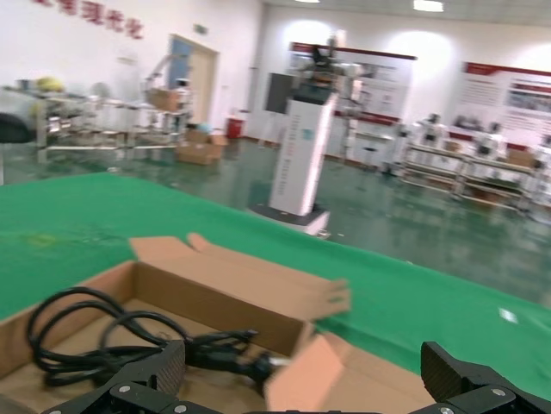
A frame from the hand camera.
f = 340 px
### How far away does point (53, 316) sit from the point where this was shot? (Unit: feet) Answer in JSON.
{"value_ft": 1.0}

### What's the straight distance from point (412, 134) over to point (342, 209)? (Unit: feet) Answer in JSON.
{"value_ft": 9.8}

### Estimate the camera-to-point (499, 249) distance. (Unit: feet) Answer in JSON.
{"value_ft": 11.7}

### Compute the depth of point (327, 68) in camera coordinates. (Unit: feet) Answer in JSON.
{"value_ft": 8.2}

